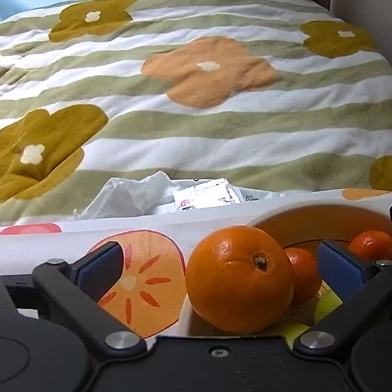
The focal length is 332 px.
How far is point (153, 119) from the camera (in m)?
0.597
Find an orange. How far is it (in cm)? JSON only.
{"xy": [241, 278], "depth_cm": 15.2}
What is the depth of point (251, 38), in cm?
81.2
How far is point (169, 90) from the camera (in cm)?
65.6
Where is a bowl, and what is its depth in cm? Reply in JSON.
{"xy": [319, 222], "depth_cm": 22.6}
